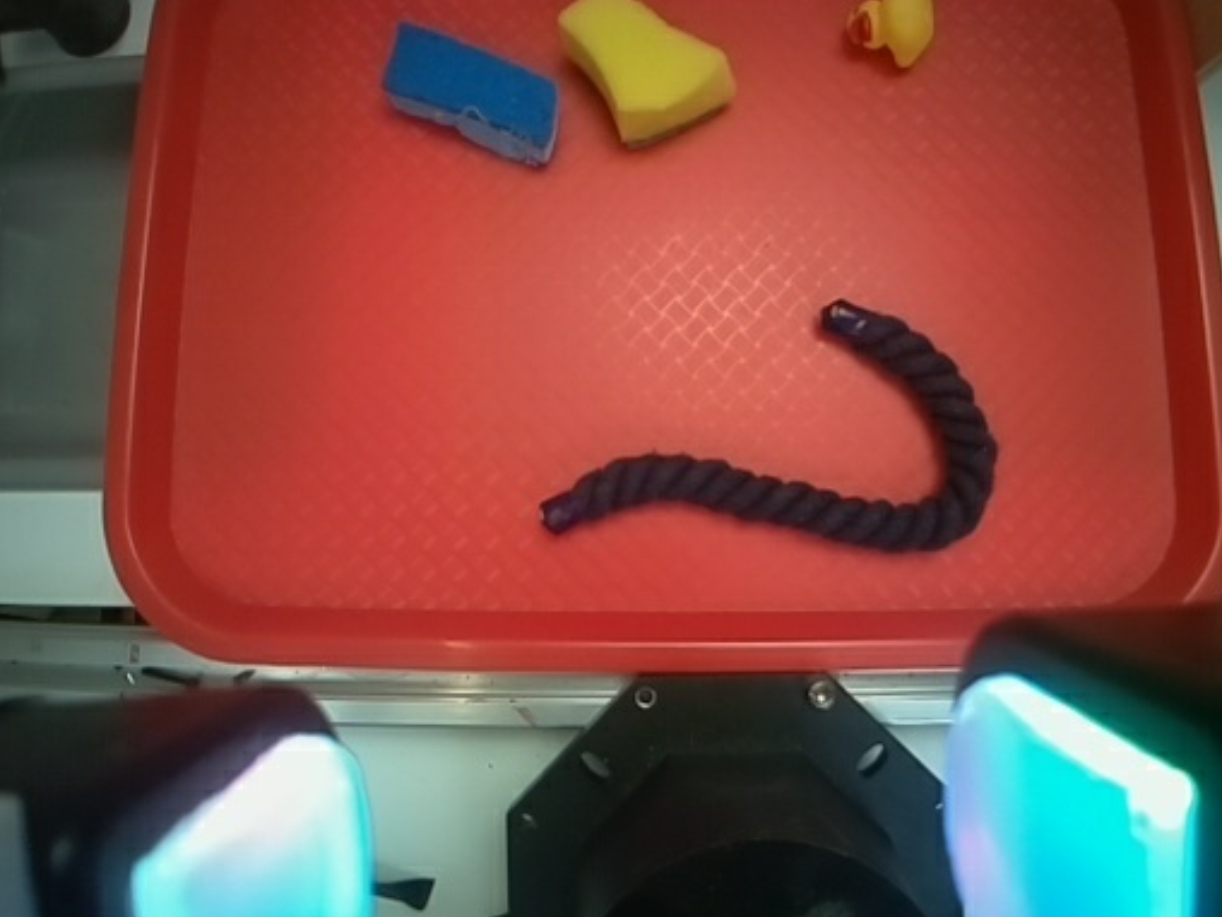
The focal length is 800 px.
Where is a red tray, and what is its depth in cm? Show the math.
Location: (200, 429)
Opposite edges: (121, 275), (1220, 275)
Size in the image = 1220 - 121 = 1099 px
True size ≈ 40.9 cm
Distance = focal length * true size / size in the image = 800 * 40.9 / 1099 = 29.8 cm
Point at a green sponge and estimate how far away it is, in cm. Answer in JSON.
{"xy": [643, 63], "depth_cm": 27.1}
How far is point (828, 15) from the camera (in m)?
0.306
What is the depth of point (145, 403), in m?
0.281
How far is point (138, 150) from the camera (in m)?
0.289
